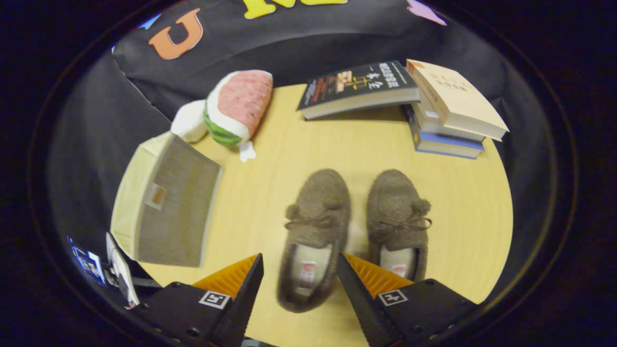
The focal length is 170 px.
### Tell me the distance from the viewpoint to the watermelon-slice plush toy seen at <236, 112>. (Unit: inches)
12.8 inches

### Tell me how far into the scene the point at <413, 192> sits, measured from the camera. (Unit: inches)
7.9 inches

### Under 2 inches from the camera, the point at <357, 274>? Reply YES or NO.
NO

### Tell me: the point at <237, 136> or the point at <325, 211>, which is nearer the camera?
the point at <325, 211>

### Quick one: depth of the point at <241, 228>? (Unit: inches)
11.2 inches

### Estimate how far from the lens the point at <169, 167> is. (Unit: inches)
8.8 inches

